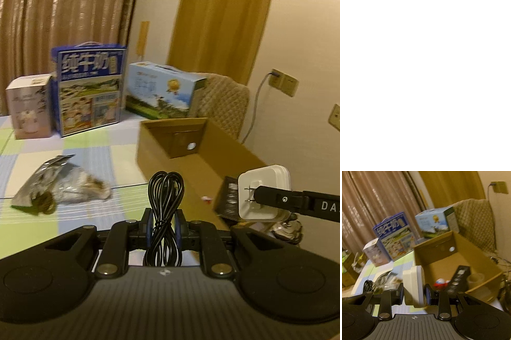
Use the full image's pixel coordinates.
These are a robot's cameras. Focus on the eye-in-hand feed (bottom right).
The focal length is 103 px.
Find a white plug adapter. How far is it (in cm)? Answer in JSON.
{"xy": [414, 284], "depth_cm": 12.7}
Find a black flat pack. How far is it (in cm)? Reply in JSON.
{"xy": [458, 280], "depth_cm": 28.8}
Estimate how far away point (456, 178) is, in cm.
55.9
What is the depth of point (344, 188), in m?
1.128
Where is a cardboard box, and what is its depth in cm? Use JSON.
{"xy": [462, 254], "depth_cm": 46.5}
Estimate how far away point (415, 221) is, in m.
1.538
